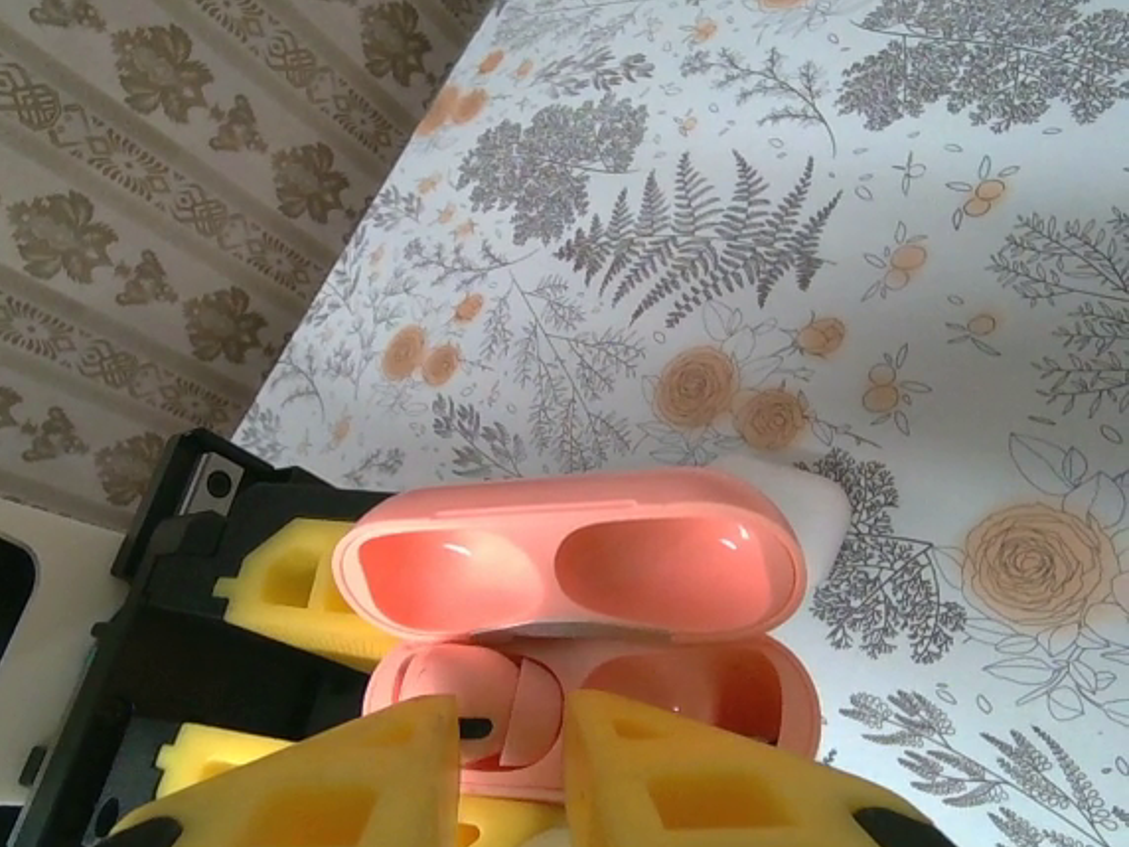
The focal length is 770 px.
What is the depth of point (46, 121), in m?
0.530
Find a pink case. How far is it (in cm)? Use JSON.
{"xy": [666, 571], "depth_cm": 9.5}
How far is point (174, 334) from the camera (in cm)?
62.9
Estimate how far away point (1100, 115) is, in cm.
27.9
